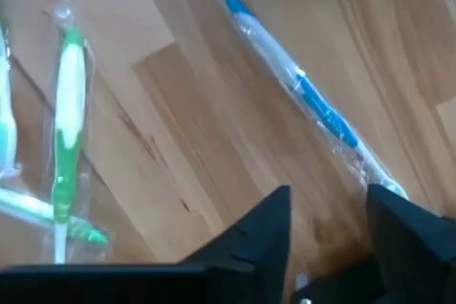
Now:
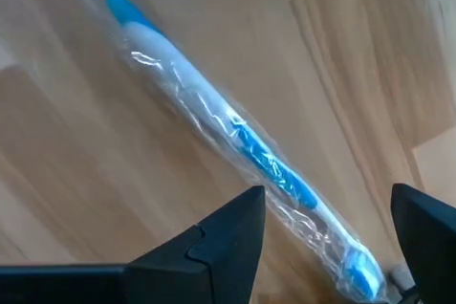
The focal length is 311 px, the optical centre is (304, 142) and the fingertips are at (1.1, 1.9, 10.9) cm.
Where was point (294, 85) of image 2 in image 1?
[340, 54]
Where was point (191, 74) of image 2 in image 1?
[269, 39]
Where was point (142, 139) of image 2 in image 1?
[239, 86]
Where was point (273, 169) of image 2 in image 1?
[324, 110]
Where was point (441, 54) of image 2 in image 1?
[455, 31]
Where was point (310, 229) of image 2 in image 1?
[351, 159]
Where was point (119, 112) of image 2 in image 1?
[227, 67]
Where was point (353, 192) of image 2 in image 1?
[386, 137]
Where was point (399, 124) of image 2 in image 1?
[423, 87]
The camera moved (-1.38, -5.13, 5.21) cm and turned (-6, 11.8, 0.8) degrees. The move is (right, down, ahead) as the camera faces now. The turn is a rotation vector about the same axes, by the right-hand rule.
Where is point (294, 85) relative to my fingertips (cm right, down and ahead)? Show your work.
Same point in image 1: (340, 54)
Lens distortion: small
With the camera's turn undone = (340, 54) rotated by (6, -11.8, -0.8) degrees = (274, 18)
Shift in y = 18 - 85 = -67 px
Pixels from centre = 18 - 142 = -124 px
Depth = (focal length * move down - pixels from centre * move ahead) / shift = (311 * (-5.13) - (-124) * 5.21) / (-67) = (-1595.43 - (-646.04)) / (-67) = -949.39 / (-67) = 14.2 cm
Right of the camera = (x - centre x) * depth / focal length = (294 - 304) * 14.2 / 311 = -0.5 cm
Down from the camera = (y - centre y) * depth / focal length = (85 - 142) * 14.2 / 311 = -2.6 cm
Offset = (right, down, depth) - fingertips = (-0.5, -2.6, 14.2) - (1.1, 1.9, 10.9) = (-1.6, -4.5, 3.3) cm
Would the fingertips close on that exact spot? no
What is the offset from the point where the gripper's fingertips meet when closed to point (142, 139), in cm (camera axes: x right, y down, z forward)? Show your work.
Same point in image 1: (239, 86)
Lens distortion: small
With the camera's turn undone = (239, 86) rotated by (6, -11.8, -0.8) degrees = (164, 48)
Shift in y = 48 - 139 = -91 px
Pixels from centre = 48 - 142 = -94 px
Depth = (focal length * move down - pixels from centre * move ahead) / shift = (311 * (-5.13) - (-94) * 5.21) / (-91) = (-1595.43 - (-489.74)) / (-91) = -1105.69 / (-91) = 12.2 cm
Right of the camera = (x - centre x) * depth / focal length = (142 - 304) * 12.2 / 311 = -6.4 cm
Down from the camera = (y - centre y) * depth / focal length = (139 - 142) * 12.2 / 311 = -0.1 cm
Offset = (right, down, depth) - fingertips = (-6.4, -0.1, 12.2) - (1.1, 1.9, 10.9) = (-7.5, -2.0, 1.3) cm
Would the fingertips close on that exact spot? no
